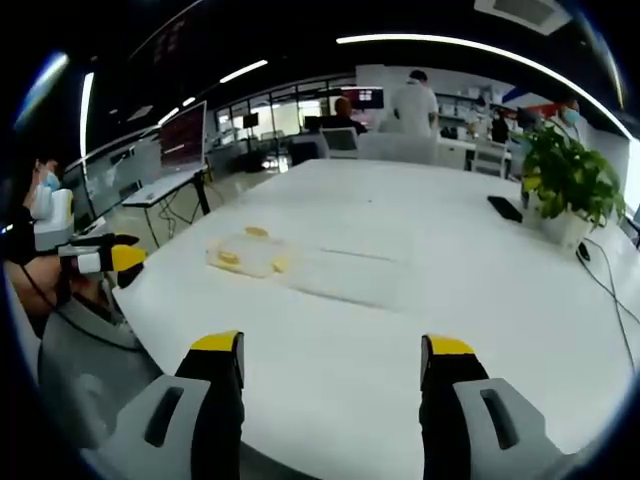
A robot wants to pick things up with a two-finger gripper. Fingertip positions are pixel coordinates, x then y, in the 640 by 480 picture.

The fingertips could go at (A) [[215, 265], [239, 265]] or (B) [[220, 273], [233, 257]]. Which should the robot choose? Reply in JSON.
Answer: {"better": "B", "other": "finger_hits_object"}

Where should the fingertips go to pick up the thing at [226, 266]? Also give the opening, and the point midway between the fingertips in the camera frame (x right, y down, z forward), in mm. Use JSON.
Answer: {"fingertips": [[222, 275], [248, 259]], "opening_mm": 58, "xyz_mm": [-170, 44, 361]}

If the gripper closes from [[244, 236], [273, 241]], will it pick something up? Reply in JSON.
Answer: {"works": true}

